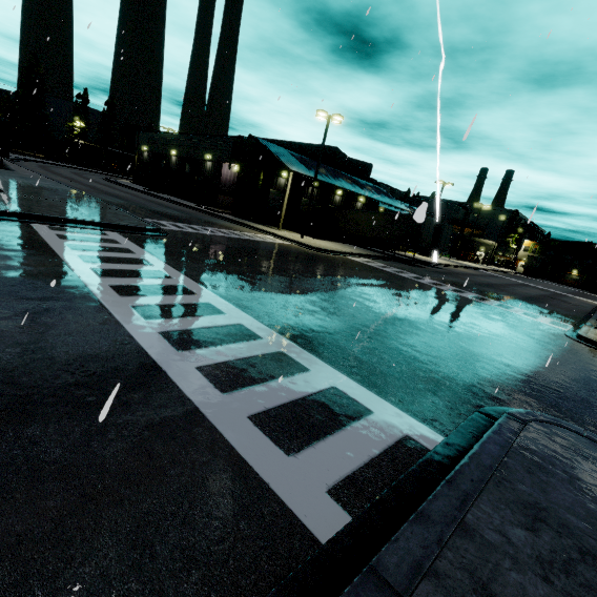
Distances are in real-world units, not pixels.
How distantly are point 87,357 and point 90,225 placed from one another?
37.1 feet

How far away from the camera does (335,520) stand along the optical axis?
321cm

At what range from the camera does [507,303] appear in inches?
843

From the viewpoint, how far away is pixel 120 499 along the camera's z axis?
9.66ft

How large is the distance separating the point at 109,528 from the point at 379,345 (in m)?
6.66

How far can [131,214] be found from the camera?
18556 mm

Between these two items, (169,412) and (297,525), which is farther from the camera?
(169,412)

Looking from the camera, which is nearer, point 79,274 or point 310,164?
point 79,274

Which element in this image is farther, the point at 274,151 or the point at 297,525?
the point at 274,151

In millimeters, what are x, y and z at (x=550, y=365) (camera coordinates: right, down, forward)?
(7620, 2023, 10016)

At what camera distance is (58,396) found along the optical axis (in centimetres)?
402

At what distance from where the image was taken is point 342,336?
27.1 feet

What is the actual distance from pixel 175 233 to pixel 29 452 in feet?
51.3

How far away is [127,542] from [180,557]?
1.40 ft

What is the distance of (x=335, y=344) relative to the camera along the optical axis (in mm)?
7690

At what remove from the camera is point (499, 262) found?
72.1 metres

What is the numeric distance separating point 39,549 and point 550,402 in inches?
348

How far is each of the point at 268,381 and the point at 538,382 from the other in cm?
718

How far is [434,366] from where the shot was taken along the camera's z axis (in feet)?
25.4

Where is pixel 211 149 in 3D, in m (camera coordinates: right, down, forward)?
(-9.92, -17.05, 39.08)

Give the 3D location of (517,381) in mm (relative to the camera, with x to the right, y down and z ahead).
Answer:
(5335, 2010, 8061)

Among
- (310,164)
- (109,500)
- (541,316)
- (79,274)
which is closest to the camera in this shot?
(109,500)

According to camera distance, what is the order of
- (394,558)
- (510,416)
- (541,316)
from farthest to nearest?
(541,316)
(510,416)
(394,558)
